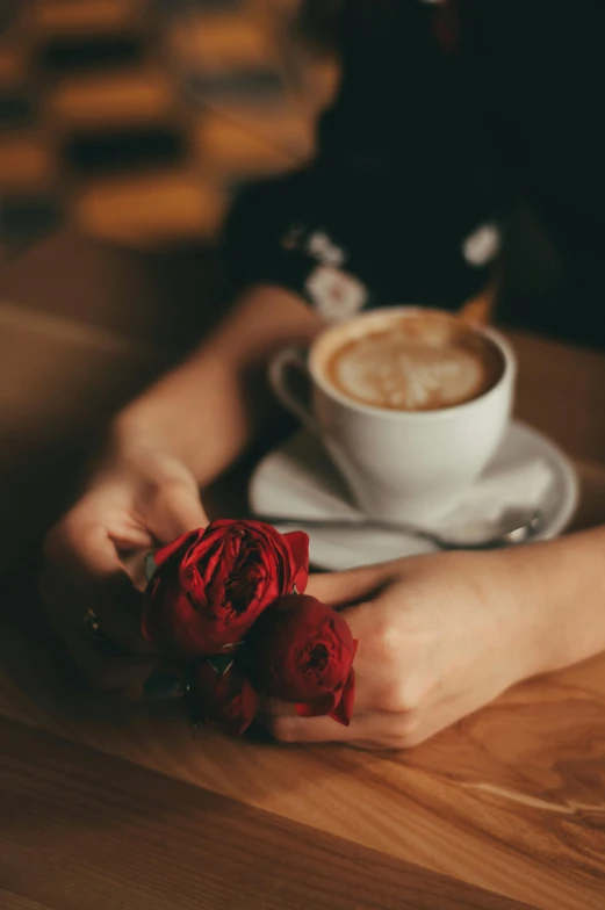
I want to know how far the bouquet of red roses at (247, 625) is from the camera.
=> 45.6 centimetres.
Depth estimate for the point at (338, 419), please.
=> 61.0 centimetres.
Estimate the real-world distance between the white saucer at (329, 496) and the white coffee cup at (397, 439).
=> 5.6 centimetres.
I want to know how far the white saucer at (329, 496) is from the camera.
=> 63.8 centimetres.
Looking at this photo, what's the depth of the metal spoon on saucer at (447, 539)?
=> 60.6 centimetres.
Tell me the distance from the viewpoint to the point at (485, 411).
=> 60.2 centimetres.
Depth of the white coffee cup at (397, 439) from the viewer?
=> 59.8 centimetres.
